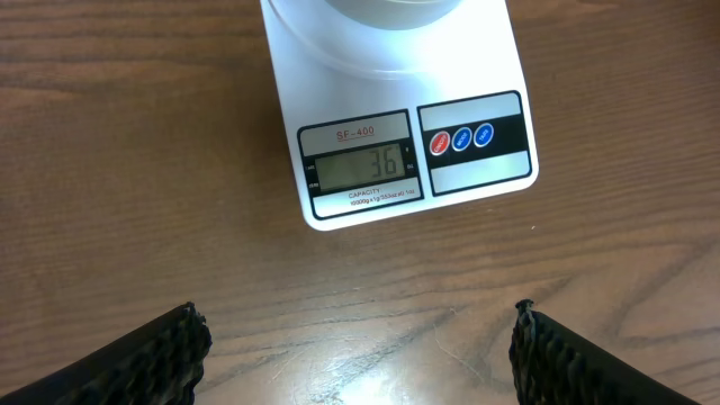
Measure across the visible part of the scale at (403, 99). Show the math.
Physical size ≈ 15.0 cm
Edge pixels: (284, 117), (521, 70)
Size in the image = √((521 - 284)² + (117 - 70)²) = 242 px
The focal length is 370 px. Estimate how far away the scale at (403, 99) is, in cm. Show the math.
Depth = focal length × physical size / size in the image = 370 × 15.0 / 242 = 22.9 cm
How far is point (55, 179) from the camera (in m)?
0.21
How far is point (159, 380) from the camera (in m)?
0.08
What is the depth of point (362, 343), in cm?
22.6
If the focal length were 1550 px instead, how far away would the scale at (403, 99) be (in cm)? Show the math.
Depth = focal length × physical size / size in the image = 1550 × 15.0 / 242 = 96.1 cm
